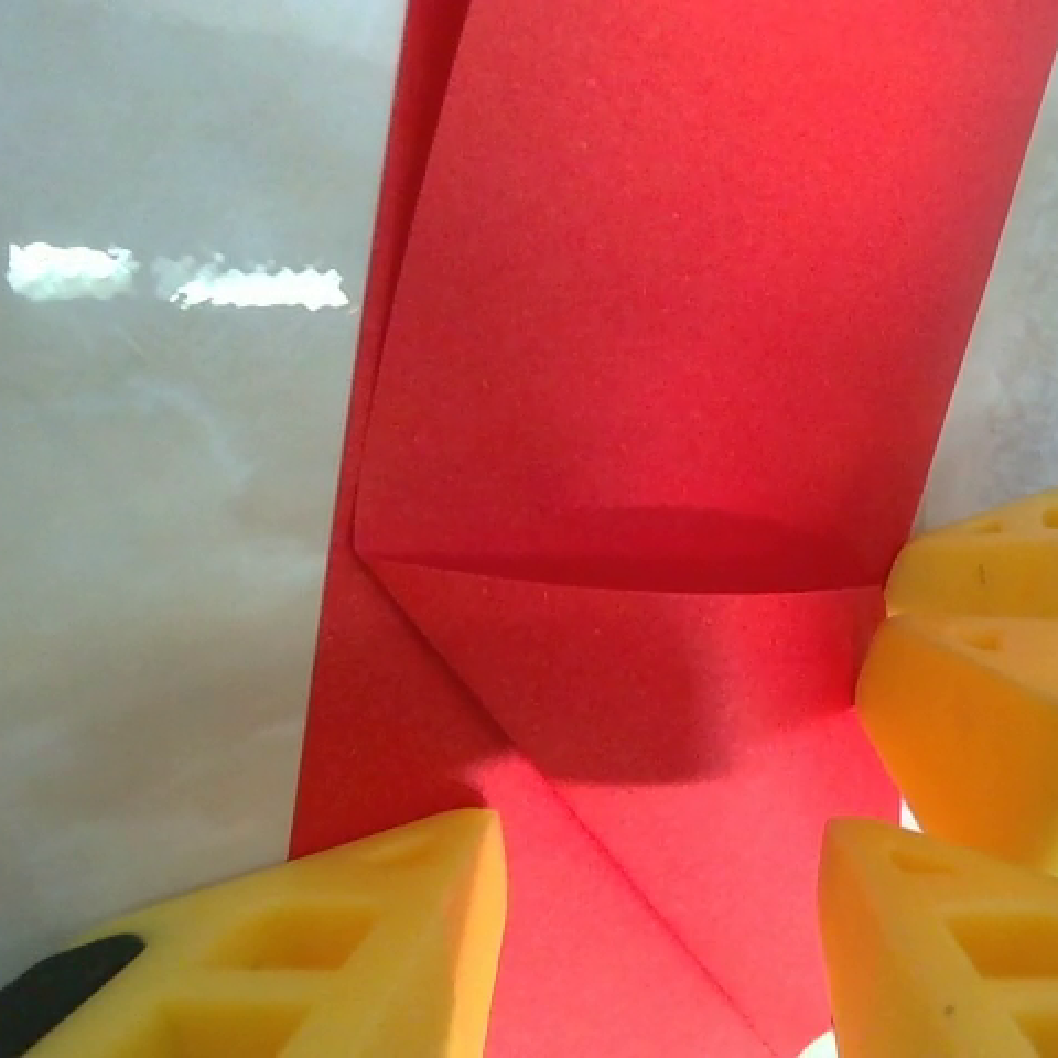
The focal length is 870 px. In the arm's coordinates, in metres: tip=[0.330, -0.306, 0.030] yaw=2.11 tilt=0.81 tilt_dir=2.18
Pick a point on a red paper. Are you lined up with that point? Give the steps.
Red paper: at (699, 225)
Going straight down, the gripper lands at: (588, 799)
Error right in the image: about 0.019 m
Error up in the image: about 0.062 m
Image right, in the arm's axes = (cos(yaw), sin(yaw)) = (cos(2.11), sin(2.11)) = (-0.513, 0.858)
Image up, in the arm's axes = (-sin(yaw), cos(yaw)) = (-0.858, -0.513)
Move = error right * image right + error up * image up = 0.019 * (-0.513, 0.858) + 0.062 * (-0.858, -0.513) = (-0.063, -0.016) m
Target = tip + move = (0.330, -0.306) + (-0.063, -0.016) = (0.267, -0.322) m
Distance to move = sqrt((-0.063)^2 + (-0.016)^2) = 0.065 m
Lined up (within 0.02 m)? 0.065 >= 0.02, so no
